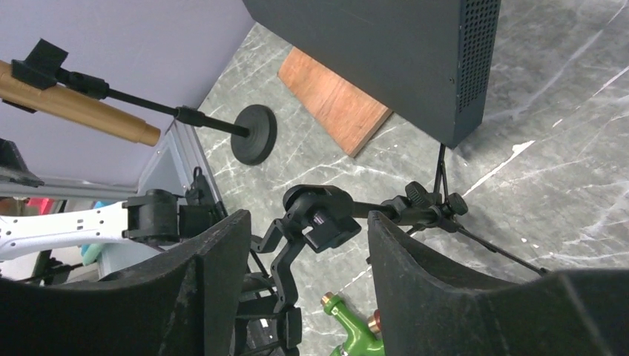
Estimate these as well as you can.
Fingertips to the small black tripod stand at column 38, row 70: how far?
34.7 centimeters
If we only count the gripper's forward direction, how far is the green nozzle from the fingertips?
2.1 centimeters
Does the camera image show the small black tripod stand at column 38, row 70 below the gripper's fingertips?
no
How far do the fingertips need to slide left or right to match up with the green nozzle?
5.5 centimeters to the right
